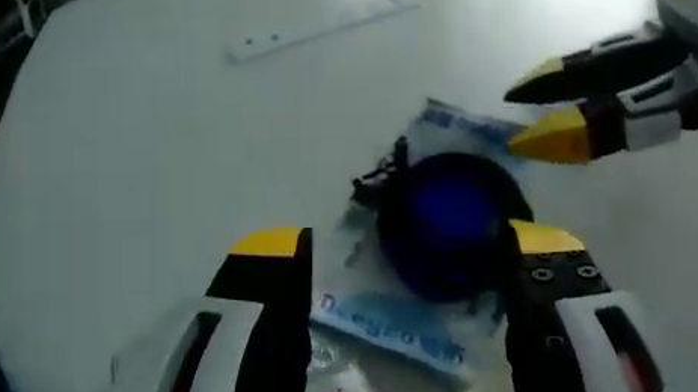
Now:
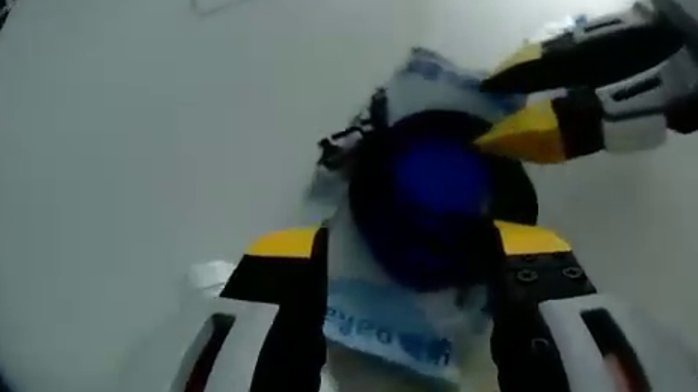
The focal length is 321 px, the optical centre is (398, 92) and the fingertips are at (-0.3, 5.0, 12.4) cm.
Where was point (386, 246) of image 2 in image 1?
[408, 265]
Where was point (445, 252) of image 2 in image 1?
[458, 269]
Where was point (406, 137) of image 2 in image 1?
[425, 176]
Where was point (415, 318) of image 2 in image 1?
[433, 325]
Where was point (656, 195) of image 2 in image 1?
[662, 208]
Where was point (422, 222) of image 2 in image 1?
[439, 245]
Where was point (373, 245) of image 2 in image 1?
[397, 265]
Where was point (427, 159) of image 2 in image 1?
[442, 194]
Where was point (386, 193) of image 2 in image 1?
[408, 222]
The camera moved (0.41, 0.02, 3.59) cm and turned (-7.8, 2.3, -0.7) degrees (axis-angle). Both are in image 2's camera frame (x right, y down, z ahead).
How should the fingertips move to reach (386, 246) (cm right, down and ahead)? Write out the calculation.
Match in image 1: (408, 265)
Lens distortion: too large to triangulate
Depth by eye ~ 15.7 cm
Right of the camera ~ -0.6 cm
Down from the camera ~ 8.2 cm
From the fingertips = (right, down, depth) - fingertips = (-0.6, 8.2, 15.7) - (-0.3, 5.0, 12.4) = (-0.3, 3.2, 3.3) cm
Would closing now pinch that exact spot? no
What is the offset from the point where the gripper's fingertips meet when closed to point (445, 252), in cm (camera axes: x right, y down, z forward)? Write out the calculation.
Match in image 1: (458, 269)
Lens distortion: too large to triangulate
Depth by eye ~ 15.5 cm
Right of the camera ~ 2.5 cm
Down from the camera ~ 8.6 cm
From the fingertips = (right, down, depth) - fingertips = (2.5, 8.6, 15.5) - (-0.3, 5.0, 12.4) = (2.8, 3.6, 3.1) cm
Would closing now pinch that exact spot? no
